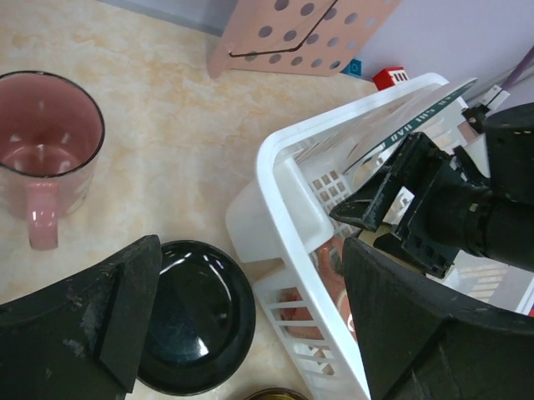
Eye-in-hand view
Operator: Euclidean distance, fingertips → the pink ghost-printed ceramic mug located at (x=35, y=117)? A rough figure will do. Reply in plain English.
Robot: The gap between the jaw tips and the pink ghost-printed ceramic mug located at (x=35, y=117) is about 266 mm.
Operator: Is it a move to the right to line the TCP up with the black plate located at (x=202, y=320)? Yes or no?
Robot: no
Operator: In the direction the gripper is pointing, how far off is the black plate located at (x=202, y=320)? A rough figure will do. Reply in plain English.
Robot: Ignoring sideways offset, the black plate located at (x=202, y=320) is ahead of the fingertips along the tool axis by 64 mm.
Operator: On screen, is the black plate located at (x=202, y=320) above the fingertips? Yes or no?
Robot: No.
